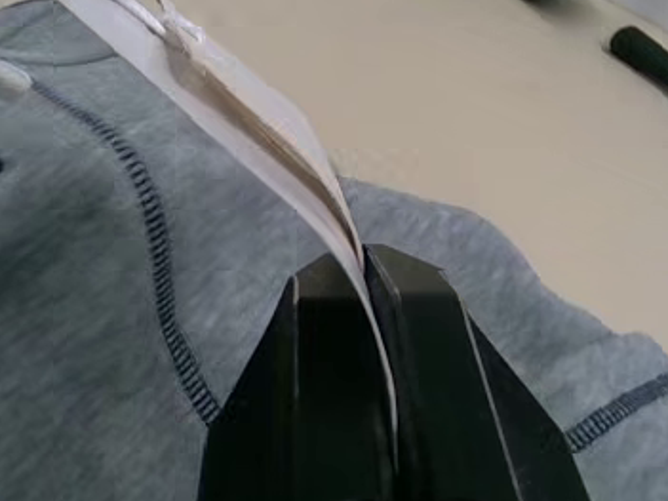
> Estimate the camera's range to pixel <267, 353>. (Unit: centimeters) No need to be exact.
approx. 7 cm
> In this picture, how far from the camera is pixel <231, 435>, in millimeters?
approx. 66 mm
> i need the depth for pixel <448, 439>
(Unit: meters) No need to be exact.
approx. 0.06 m
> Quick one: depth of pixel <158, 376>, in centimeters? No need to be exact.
approx. 15 cm
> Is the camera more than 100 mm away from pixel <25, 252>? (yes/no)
yes
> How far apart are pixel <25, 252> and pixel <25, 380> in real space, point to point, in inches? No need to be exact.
approx. 1 in
